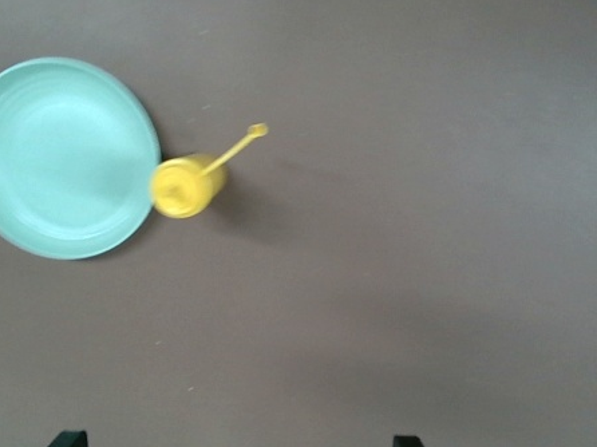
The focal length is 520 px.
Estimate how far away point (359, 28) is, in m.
0.51
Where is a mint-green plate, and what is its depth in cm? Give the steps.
Pixel: (59, 149)
Opposite edges: (40, 254), (75, 60)
Size in pixels = √((75 − 40)² + (254 − 60)²) = 197 px
Real size ≈ 19.8 cm
Depth = focal length × real size ÷ size in pixels = 520 × 19.8 ÷ 197 = 52.3 cm
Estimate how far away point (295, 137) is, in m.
0.54
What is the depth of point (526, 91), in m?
0.53
